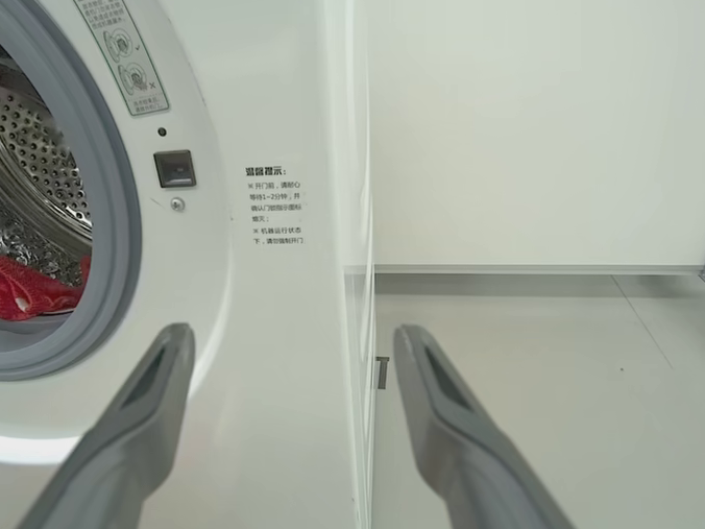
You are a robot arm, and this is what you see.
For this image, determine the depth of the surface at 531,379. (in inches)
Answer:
31.5
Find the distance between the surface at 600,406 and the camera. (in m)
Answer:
0.754
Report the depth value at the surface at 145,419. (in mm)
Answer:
73
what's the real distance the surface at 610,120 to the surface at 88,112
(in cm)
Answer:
76.9
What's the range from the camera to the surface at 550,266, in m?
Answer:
0.957
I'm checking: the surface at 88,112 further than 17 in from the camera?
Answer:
No
